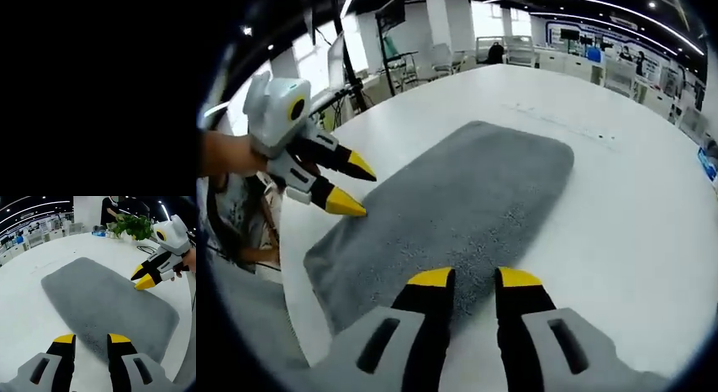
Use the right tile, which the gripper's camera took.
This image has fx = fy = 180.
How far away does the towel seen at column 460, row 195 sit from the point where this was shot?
The camera is 7.7 in from the towel seen at column 460, row 195.
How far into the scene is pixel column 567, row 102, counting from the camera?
About 14.3 in.
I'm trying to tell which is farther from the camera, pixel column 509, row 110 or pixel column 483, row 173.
Pixel column 509, row 110 is deeper.
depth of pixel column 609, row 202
Pixel column 609, row 202 sits about 6.3 in away.
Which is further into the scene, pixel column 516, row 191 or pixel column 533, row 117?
pixel column 533, row 117
